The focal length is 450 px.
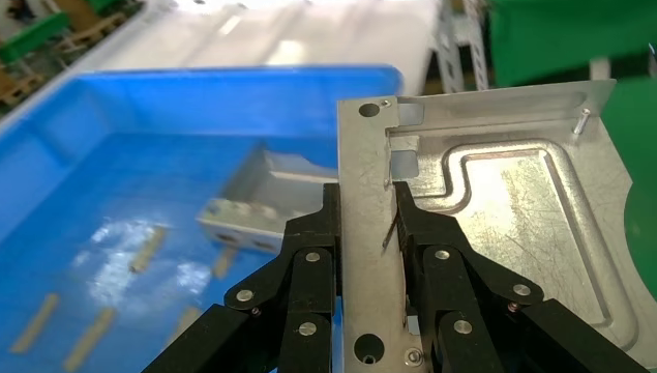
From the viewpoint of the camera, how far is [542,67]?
132.5cm

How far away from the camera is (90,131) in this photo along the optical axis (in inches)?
18.99

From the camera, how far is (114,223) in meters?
0.39

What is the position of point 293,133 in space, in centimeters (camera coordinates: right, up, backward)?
(-3.4, 5.1, -43.4)

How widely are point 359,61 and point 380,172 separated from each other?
0.39 meters

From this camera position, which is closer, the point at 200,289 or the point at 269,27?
the point at 200,289

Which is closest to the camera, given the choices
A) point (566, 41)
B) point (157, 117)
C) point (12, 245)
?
point (12, 245)

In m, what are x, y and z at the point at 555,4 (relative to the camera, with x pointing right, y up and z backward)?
(0.609, 0.489, -1.195)

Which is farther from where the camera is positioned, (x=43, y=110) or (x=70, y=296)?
(x=43, y=110)

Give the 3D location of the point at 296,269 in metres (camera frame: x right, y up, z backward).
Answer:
(-0.008, -0.022, -0.117)

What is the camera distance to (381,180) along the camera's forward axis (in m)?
0.16

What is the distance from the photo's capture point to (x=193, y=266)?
335mm

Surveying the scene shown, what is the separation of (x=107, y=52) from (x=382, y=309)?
2.304 ft

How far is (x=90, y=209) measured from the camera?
1.346 feet

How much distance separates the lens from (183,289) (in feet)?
1.05

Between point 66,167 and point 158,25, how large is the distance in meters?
0.38

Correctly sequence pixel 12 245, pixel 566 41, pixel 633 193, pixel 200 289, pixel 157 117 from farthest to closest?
1. pixel 566 41
2. pixel 633 193
3. pixel 157 117
4. pixel 12 245
5. pixel 200 289

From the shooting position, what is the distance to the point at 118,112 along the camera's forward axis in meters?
0.48

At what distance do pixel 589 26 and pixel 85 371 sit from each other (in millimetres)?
1383

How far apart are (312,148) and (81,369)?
246 millimetres

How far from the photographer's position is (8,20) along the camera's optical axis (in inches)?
206.40

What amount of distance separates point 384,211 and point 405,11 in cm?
49.5
